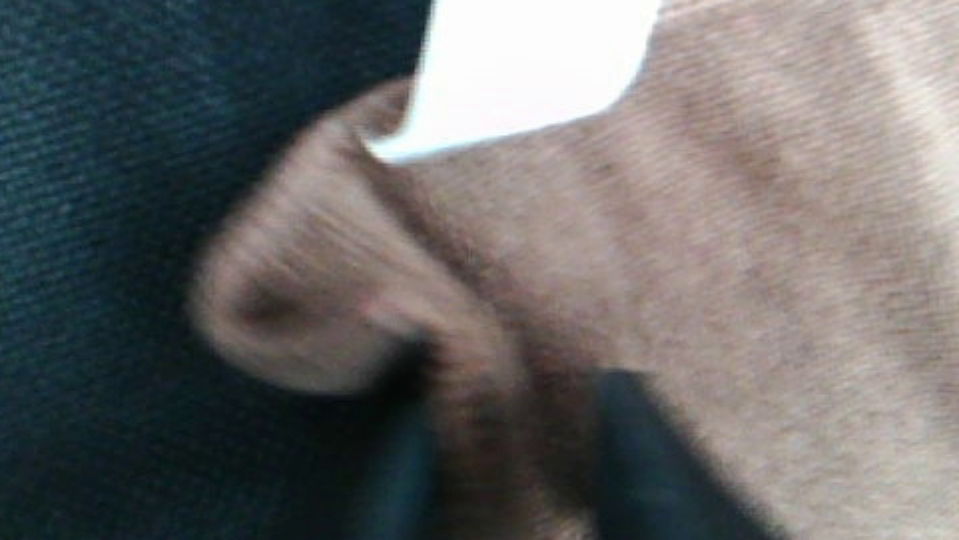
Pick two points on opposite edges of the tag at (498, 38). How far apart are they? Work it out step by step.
Physical span ≈ 2.7 cm
Edges: (426, 15), (633, 82)
Span in the image = sqrt((633 - 426)^2 + (82 - 15)^2) = 218 px
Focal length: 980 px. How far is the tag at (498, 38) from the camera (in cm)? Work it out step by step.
Distance = focal length * physical span / span in the image = 980 * 2.7 / 218 = 12.1 cm
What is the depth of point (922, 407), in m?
0.134
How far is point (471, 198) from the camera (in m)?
0.114
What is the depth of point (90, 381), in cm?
9.9
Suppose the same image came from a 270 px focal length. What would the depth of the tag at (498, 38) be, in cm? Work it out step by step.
Distance = focal length * physical span / span in the image = 270 * 2.7 / 218 = 3.3 cm
